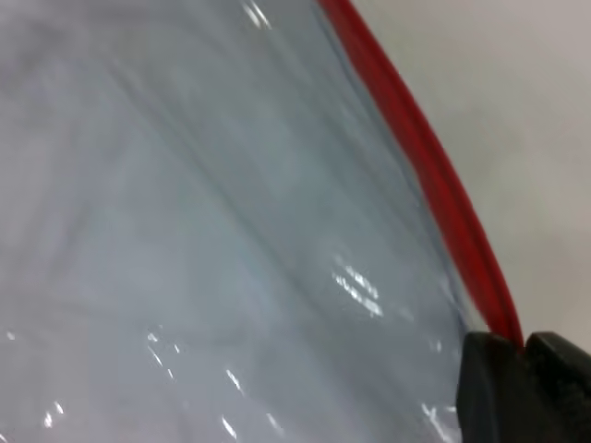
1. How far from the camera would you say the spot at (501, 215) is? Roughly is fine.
Approximately 26 cm.
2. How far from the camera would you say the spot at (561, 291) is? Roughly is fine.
Approximately 25 cm.
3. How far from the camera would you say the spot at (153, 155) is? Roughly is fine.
Approximately 25 cm.
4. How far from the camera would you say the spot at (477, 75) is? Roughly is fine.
Approximately 28 cm.
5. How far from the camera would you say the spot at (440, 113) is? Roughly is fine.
Approximately 27 cm.
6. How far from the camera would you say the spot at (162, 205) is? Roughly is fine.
Approximately 25 cm.
